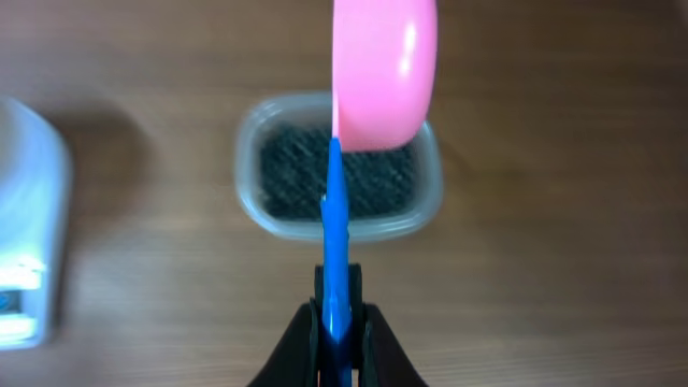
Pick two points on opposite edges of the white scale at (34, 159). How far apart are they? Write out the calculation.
Physical span ≈ 20.2 cm
Edges: (35, 114), (35, 345)
Span in the image = 345 − 114 = 231 px
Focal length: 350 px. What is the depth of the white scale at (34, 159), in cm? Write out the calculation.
Distance from the camera = focal length × physical span ÷ span in the image = 350 × 20.2 ÷ 231 = 30.6 cm
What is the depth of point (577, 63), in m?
0.423
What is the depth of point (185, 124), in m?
0.354
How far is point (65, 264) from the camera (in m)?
0.307
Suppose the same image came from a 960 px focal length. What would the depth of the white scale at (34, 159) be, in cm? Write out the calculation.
Distance from the camera = focal length × physical span ÷ span in the image = 960 × 20.2 ÷ 231 = 83.9 cm
